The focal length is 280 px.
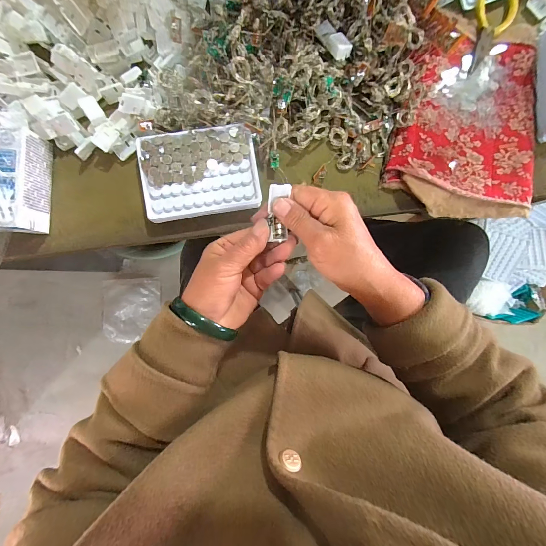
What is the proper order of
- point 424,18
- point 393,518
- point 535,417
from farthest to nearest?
point 424,18 → point 535,417 → point 393,518

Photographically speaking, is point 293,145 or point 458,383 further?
point 293,145

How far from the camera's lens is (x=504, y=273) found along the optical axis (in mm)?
740

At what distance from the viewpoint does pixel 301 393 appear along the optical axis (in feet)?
0.761

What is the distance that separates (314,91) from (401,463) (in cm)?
36.1

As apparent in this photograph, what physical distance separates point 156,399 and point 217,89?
0.325 m

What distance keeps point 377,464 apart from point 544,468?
12.1 cm

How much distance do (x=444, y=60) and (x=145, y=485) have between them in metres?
0.501

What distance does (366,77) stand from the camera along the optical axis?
32.6 centimetres

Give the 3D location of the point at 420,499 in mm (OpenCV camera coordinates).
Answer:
(86, 132, 160)

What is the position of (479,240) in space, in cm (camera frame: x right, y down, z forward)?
(30.8, -4.8, 41.2)

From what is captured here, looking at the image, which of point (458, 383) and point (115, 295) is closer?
point (458, 383)

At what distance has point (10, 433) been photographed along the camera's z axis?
0.944 m

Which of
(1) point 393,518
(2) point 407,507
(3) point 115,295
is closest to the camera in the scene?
(1) point 393,518

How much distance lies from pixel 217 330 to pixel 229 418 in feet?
0.245

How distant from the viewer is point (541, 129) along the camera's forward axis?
0.340 metres

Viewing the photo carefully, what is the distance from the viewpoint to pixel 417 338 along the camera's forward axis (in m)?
0.237

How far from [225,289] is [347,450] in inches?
6.08

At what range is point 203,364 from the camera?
257 millimetres

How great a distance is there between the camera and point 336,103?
324 millimetres

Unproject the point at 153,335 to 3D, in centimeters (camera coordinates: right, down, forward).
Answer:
(-10.7, 5.6, 24.7)

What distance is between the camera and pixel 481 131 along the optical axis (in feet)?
1.086

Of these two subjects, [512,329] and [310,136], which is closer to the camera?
[310,136]
